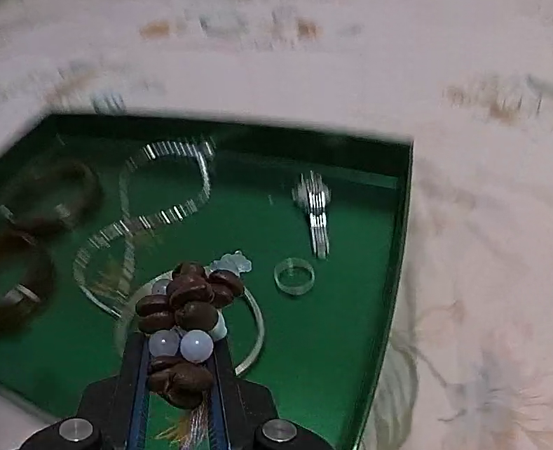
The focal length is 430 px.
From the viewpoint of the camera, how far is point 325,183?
0.280m

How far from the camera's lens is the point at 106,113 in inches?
12.50

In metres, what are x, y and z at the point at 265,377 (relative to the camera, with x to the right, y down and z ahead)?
(-0.003, 0.068, 0.187)

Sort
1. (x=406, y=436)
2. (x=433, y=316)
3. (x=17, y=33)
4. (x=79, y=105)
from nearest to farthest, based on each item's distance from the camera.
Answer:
(x=406, y=436), (x=433, y=316), (x=79, y=105), (x=17, y=33)

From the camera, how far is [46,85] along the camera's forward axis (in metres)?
0.456

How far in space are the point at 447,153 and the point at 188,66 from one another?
0.935ft

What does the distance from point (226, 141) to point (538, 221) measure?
222 millimetres

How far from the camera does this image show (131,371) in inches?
3.51

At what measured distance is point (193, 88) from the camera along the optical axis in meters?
0.399

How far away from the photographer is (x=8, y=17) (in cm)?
81.5

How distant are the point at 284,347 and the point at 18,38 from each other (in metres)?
0.784

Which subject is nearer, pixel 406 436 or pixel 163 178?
pixel 406 436

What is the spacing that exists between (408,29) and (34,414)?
21.37 inches

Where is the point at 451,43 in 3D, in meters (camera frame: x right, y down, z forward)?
(0.219, -0.211, 0.457)

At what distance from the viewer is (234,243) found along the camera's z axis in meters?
0.247

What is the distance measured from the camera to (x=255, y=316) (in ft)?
0.672

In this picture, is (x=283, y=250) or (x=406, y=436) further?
(x=283, y=250)
